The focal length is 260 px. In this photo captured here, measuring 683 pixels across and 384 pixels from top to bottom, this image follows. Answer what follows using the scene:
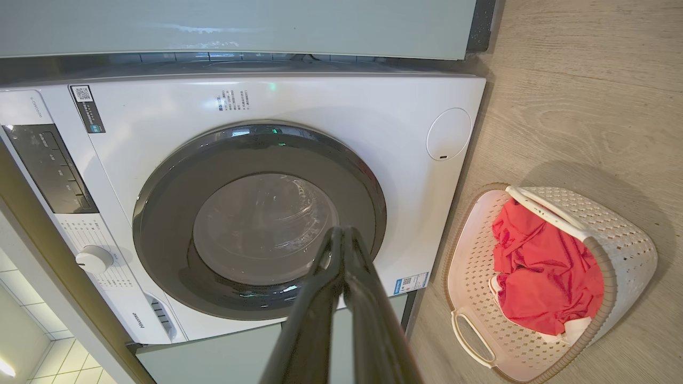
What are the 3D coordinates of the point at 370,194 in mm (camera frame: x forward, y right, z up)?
(523, 61, -8)

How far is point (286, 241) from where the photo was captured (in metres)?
0.598

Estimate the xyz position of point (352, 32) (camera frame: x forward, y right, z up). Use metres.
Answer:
(0.423, 0.022, 0.256)

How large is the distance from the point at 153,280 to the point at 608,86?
32.05 inches

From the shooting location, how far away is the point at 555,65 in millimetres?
415

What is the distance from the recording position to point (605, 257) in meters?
0.247

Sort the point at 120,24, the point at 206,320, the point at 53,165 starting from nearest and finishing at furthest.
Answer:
the point at 120,24 < the point at 53,165 < the point at 206,320

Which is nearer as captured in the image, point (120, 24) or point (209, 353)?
point (120, 24)

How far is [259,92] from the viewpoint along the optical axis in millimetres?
413

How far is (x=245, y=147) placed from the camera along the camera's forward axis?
410 millimetres

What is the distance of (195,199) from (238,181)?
0.253 ft

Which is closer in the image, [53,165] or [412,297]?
[53,165]

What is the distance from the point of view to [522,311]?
1.423 feet

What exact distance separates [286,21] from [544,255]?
53.0 centimetres

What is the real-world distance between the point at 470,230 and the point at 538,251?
10.4 centimetres

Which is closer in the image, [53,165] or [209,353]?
[53,165]

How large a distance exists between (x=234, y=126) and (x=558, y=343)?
613 millimetres

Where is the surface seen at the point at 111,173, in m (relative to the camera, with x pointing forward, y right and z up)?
(0.414, -0.368, 0.028)

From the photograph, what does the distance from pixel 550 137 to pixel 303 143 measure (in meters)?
0.419

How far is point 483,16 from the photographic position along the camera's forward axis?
18.72 inches

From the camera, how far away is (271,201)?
0.534 m

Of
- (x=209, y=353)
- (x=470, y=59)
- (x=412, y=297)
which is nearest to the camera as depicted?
(x=470, y=59)

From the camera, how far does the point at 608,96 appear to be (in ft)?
1.145
